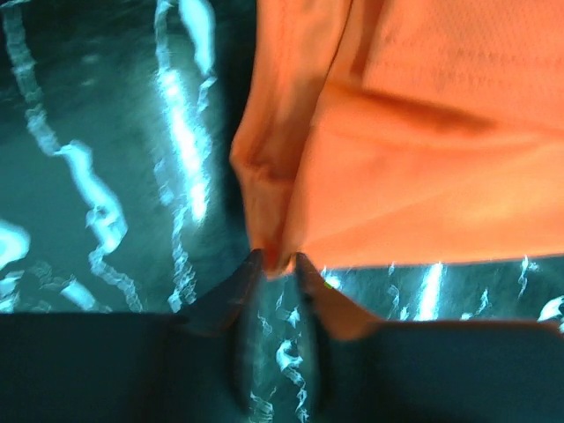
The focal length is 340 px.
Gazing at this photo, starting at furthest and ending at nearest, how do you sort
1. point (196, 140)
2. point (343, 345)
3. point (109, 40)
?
1. point (196, 140)
2. point (109, 40)
3. point (343, 345)

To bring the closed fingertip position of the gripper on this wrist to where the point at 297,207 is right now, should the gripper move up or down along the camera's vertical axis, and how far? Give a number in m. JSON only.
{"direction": "up", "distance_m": 0.022}

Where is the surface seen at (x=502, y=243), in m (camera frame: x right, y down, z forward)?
(0.108, 0.014, 0.168)

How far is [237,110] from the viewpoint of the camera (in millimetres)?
134

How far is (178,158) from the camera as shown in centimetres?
14.2

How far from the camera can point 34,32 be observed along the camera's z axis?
0.116 metres

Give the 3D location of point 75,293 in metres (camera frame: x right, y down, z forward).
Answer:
(-0.106, 0.040, 0.174)

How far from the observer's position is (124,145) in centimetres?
13.8

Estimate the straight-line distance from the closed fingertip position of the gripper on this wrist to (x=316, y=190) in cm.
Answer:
3.6

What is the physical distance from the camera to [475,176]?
0.456 feet

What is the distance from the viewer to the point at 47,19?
11.4 centimetres

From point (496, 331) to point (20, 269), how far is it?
0.197 metres

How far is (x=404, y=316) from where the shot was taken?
0.203m

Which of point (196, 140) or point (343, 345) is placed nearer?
point (343, 345)

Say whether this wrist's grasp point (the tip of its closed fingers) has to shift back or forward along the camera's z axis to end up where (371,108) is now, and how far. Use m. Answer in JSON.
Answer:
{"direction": "back", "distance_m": 0.028}

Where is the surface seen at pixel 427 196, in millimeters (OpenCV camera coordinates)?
(60, -8, 142)

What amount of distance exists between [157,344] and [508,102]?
0.126m

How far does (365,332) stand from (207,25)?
119 mm

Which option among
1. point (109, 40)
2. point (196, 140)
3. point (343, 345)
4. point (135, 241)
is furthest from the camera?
point (135, 241)

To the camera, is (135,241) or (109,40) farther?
(135,241)

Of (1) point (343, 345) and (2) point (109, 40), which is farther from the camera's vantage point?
(2) point (109, 40)

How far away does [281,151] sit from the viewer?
0.138 metres

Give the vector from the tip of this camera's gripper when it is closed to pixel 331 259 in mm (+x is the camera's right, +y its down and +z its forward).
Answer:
(25, 2, 13)

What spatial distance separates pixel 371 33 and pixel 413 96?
26 mm

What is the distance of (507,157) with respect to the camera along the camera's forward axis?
0.436 feet

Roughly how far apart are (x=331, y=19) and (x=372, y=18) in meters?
0.014

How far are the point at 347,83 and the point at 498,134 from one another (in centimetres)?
5.7
